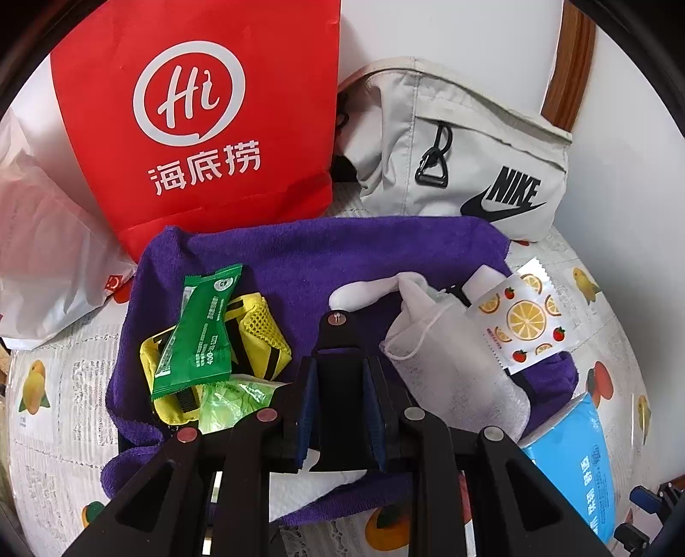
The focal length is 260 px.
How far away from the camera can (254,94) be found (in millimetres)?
139

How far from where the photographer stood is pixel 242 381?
0.127m

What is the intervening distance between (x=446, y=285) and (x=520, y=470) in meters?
0.200

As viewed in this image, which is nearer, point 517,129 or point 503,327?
point 503,327

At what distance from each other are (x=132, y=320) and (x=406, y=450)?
19.7cm

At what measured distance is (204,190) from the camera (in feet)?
0.615

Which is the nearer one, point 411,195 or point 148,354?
point 148,354

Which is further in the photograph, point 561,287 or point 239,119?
point 561,287

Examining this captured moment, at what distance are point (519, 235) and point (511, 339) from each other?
0.211 meters

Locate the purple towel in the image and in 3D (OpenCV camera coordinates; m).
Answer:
(300, 266), at (-0.033, -0.027, 0.226)

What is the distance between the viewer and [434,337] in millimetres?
153

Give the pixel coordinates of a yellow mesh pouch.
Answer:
(261, 321)

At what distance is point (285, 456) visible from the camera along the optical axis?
6.5 centimetres

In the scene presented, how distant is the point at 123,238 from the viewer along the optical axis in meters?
0.191

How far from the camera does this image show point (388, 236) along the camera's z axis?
0.767 feet

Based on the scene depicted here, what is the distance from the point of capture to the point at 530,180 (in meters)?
0.220

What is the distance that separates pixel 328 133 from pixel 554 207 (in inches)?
12.69

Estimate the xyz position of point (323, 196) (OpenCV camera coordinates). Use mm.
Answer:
(-14, -98, 242)

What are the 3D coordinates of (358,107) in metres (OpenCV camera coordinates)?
(0.021, -0.189, 0.212)
